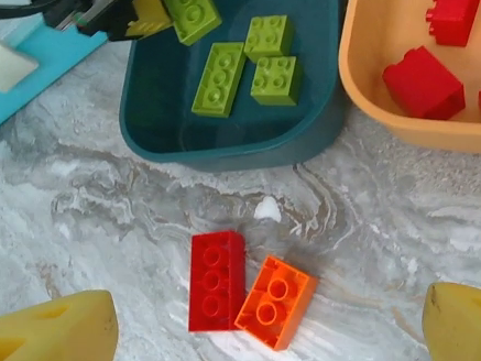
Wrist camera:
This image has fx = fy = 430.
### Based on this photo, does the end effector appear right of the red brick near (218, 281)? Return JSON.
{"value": true}

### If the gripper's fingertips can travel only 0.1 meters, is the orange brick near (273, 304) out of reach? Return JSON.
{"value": true}

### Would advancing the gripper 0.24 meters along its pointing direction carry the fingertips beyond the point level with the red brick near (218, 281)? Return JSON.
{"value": true}

